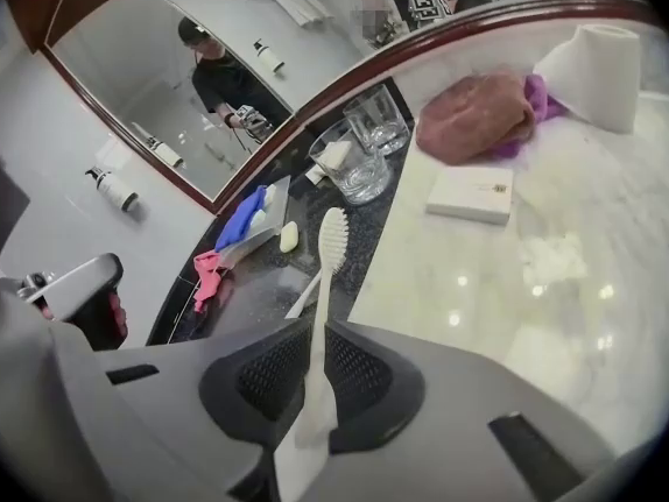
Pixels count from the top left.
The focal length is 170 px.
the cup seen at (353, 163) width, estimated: 67 millimetres.
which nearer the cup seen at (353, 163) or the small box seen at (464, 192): The small box.
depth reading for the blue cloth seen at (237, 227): 338 millimetres.
